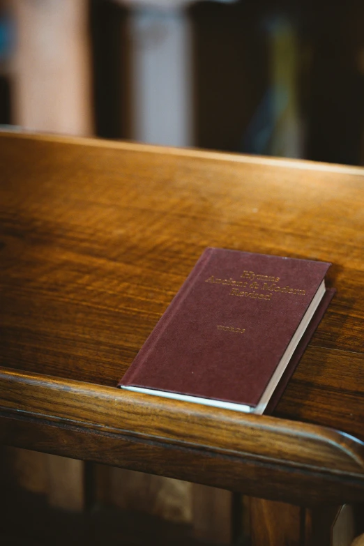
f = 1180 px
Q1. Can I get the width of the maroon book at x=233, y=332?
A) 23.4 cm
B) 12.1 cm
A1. B

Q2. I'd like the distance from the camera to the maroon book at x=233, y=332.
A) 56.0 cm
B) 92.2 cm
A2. B

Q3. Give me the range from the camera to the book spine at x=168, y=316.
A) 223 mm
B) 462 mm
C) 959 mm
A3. C

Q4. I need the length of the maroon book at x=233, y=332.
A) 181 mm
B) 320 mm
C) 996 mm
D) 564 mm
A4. A

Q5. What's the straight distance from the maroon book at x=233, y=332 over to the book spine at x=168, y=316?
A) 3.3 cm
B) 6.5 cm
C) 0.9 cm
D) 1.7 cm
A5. B

